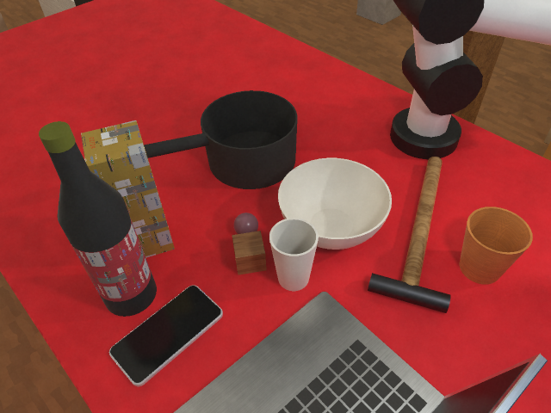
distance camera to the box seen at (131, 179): 612 mm
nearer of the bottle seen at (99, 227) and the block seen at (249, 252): the bottle
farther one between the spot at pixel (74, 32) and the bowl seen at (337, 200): the spot at pixel (74, 32)
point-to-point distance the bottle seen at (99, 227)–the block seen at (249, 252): 225 mm
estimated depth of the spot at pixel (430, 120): 832 mm
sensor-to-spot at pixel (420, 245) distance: 700 mm
